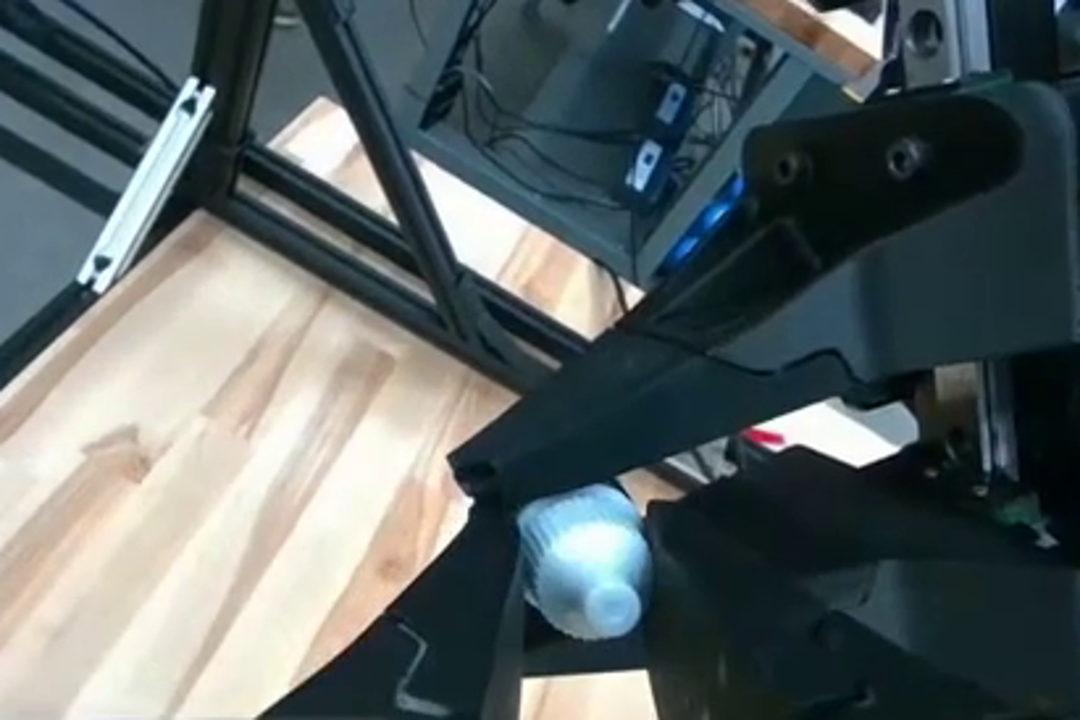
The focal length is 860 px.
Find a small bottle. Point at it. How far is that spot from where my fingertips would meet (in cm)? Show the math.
Where the fingertips would meet: at (597, 549), depth ≈ 10.9 cm
Small bottle: at (584, 568), depth ≈ 9.8 cm
Ahead = object depth - fingertip depth = 9.8 - 10.9 = -1.1 cm
Right of the fingertips ≈ -0.3 cm
Down from the fingertips ≈ 0.1 cm
Distance = √(ahead² + right² + down²) = √((-1.1)² + (-0.3)² + 0.1²) = 1.1 cm
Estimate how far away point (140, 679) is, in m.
0.444
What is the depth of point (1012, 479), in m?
0.124
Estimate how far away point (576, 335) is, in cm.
69.5
